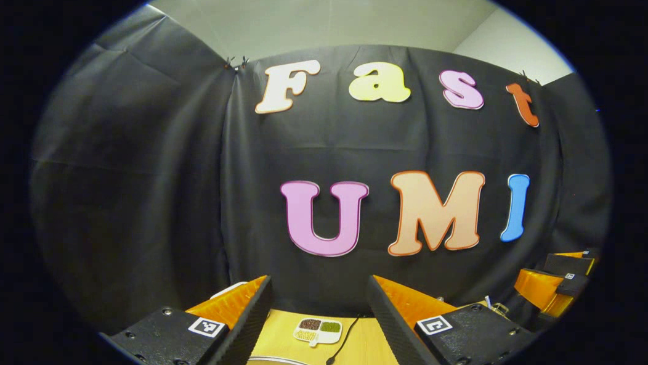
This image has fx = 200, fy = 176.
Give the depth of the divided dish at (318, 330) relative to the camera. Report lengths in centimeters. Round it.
50

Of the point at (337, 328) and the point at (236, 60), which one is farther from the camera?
point at (236, 60)

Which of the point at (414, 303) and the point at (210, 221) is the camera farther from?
point at (210, 221)

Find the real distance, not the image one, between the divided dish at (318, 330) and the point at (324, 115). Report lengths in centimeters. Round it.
89

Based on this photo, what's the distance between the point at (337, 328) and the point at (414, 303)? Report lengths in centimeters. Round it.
66

